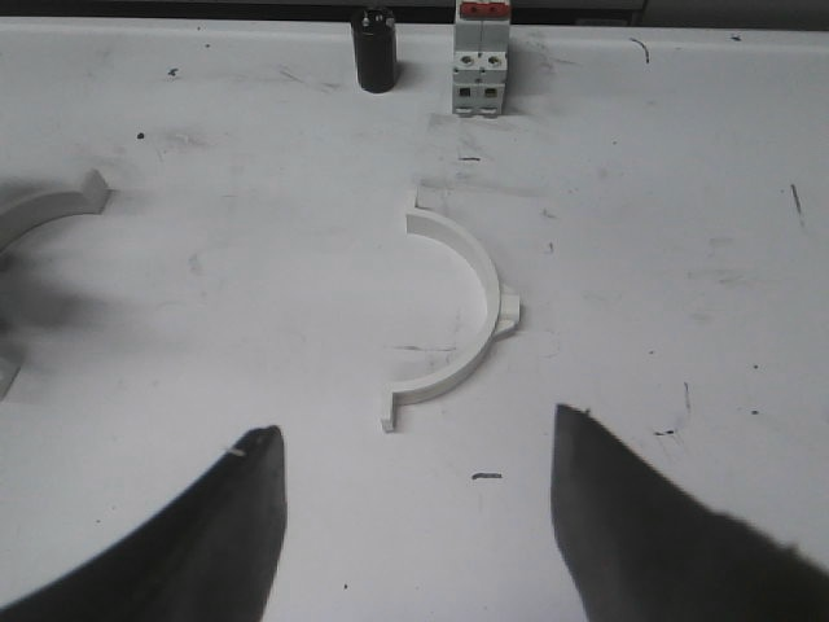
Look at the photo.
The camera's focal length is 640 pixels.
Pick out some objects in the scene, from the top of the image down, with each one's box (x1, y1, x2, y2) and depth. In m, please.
1. white circuit breaker: [452, 0, 510, 117], 0.410 m
2. black cylinder: [351, 8, 396, 93], 0.432 m
3. white curved plastic part: [0, 170, 110, 399], 0.418 m
4. white curved plastic part: [381, 207, 519, 433], 0.381 m

